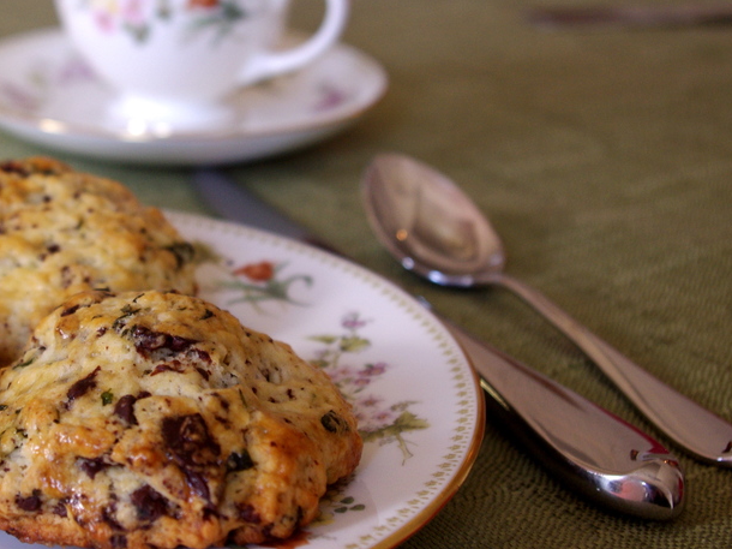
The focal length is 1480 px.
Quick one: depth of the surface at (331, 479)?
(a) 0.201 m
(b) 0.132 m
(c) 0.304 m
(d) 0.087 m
c
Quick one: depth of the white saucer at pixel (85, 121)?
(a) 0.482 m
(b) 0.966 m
a
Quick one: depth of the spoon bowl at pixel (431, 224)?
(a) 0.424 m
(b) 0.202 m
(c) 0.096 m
a
